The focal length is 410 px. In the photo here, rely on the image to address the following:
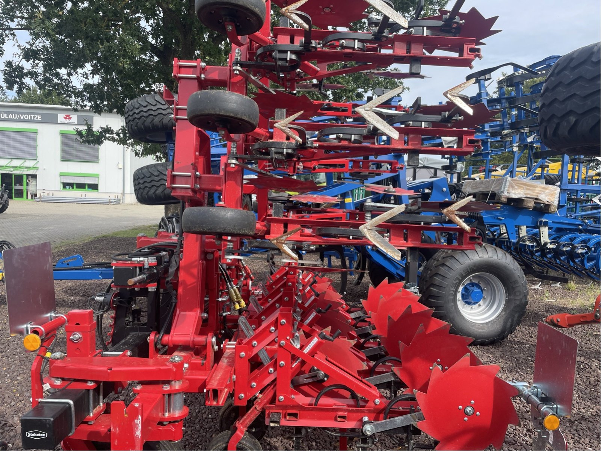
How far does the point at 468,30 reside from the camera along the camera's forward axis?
2691 mm

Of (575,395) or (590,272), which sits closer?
(575,395)

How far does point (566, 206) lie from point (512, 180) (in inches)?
140

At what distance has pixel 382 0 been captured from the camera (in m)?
2.32

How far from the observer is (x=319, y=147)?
120 inches

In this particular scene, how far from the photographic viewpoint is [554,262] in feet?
25.9

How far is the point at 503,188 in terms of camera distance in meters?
6.19

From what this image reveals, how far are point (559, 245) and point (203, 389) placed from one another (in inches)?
285

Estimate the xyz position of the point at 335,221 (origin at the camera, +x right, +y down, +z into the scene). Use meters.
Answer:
(0.27, -0.03, 3.10)

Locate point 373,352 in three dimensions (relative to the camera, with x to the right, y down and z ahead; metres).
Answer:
(0.63, 1.08, 3.52)

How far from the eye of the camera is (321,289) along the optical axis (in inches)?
193

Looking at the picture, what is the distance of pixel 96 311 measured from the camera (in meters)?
3.59

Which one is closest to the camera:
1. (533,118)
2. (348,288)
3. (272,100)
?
(272,100)

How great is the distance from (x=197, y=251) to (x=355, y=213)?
6.38 feet

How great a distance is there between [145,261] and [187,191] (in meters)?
0.68

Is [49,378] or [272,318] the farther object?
[272,318]

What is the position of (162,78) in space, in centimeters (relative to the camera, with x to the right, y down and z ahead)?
(-321, -340, 957)

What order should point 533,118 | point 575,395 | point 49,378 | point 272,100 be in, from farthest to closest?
point 533,118
point 575,395
point 272,100
point 49,378

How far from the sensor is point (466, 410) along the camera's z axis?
2.32m

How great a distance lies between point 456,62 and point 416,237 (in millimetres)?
1270

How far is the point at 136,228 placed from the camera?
55.2 ft

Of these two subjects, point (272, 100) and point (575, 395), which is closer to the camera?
point (272, 100)

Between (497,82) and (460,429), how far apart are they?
7.94 metres
